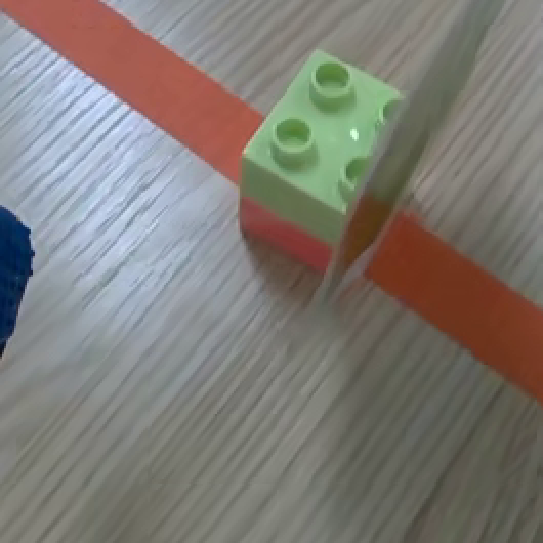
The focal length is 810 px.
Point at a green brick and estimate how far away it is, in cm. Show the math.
Position in the image: (308, 156)
Edges: (279, 217), (354, 68)
Size in the image = √((354 - 279)² + (217 - 68)²) = 167 px
Physical size ≈ 3.6 cm
Depth = focal length · physical size / size in the image = 810 · 3.6 / 167 = 17.5 cm
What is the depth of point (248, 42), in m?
0.224
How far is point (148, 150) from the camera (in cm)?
21.1
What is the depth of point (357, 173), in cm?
16.6
